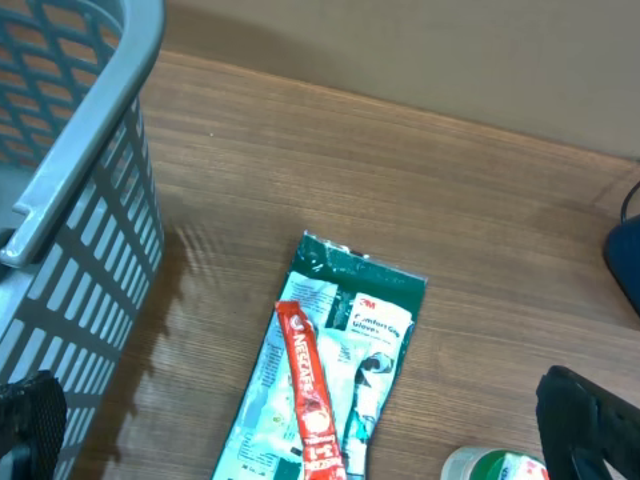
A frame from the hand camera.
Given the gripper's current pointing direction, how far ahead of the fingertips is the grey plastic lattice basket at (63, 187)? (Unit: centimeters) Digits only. 8.8
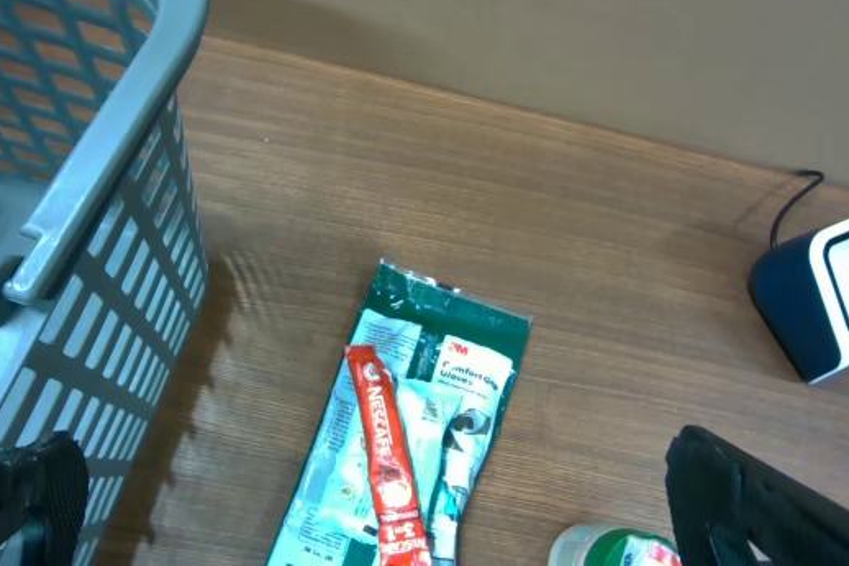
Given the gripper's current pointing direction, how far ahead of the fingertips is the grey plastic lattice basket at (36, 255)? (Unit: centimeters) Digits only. 7.2
